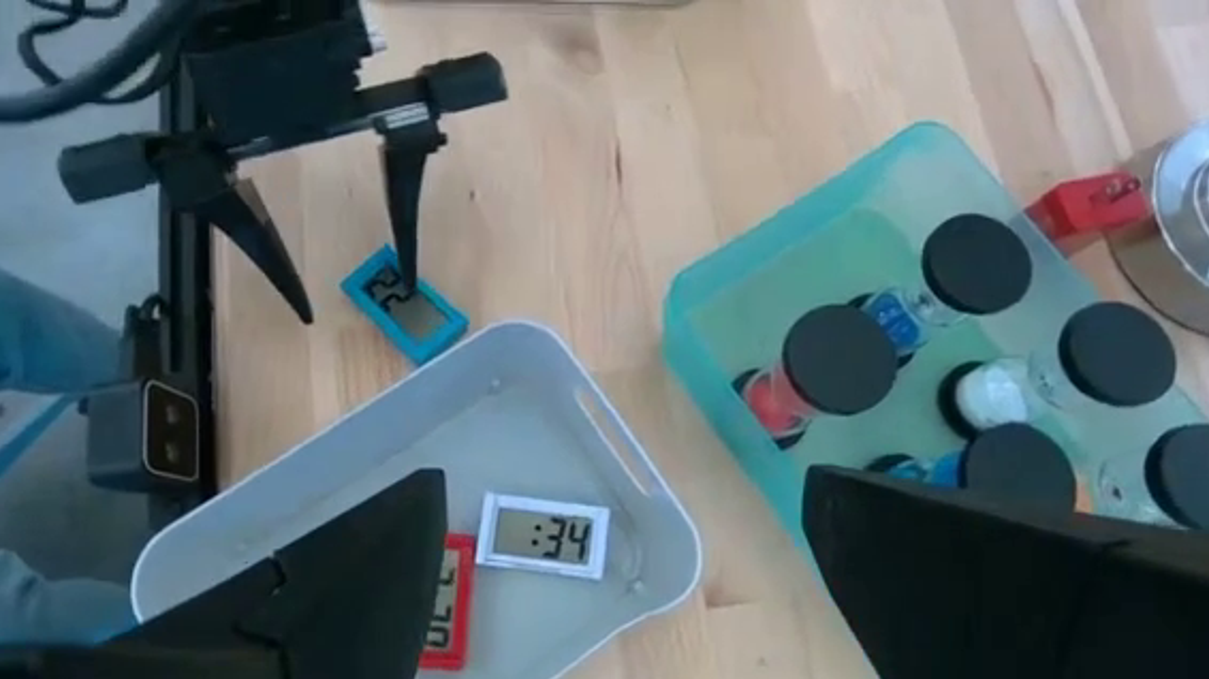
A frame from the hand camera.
Which is the more faraway one, the mint-green tray or the white digital display?
Answer:
The mint-green tray
Find the true width of the white digital display. (in cm)
Answer:
About 3.5 centimetres
How much does the white digital display measure along its longest side (cm)?
Answer:
About 6.3 centimetres
